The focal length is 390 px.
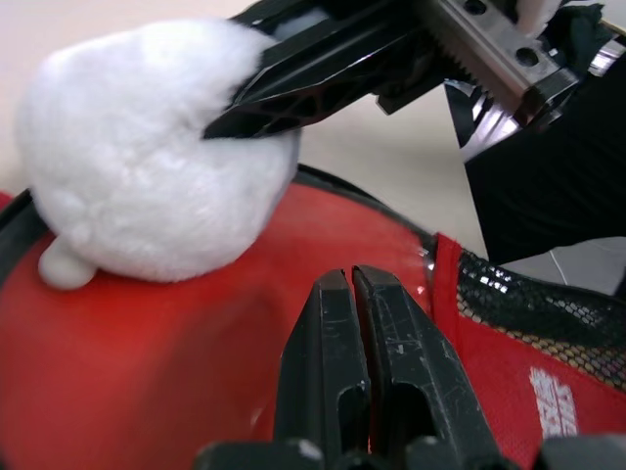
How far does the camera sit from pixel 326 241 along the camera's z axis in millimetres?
160

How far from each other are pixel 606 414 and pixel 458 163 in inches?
8.15

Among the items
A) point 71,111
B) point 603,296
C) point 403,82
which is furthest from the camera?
point 603,296

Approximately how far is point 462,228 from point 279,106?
0.573 ft

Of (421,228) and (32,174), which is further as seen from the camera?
(421,228)

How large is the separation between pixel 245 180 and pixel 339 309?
5.7 centimetres

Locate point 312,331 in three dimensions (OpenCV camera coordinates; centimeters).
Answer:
(0.0, 1.7, 7.0)

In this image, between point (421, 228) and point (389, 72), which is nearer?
point (389, 72)

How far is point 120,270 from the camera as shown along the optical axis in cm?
11.3

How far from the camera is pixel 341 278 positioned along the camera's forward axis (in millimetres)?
87

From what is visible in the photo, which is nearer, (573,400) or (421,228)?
(573,400)

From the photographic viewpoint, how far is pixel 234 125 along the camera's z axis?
10.5cm

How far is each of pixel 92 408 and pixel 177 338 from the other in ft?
0.09

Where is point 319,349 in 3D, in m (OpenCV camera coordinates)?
(0.001, 0.019, 0.066)

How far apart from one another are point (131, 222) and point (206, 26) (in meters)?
0.06

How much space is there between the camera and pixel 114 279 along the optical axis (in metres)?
0.12

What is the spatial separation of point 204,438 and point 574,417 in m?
0.12

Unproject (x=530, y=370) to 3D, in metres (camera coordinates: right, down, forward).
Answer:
(0.082, 0.050, 0.144)

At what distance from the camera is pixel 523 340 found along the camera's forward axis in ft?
0.51

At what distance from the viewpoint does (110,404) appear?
10.3 cm

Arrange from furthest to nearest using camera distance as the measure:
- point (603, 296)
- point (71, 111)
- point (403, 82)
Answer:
point (603, 296) > point (403, 82) > point (71, 111)

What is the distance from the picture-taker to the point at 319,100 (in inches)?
4.27

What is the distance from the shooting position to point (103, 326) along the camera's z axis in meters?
0.11
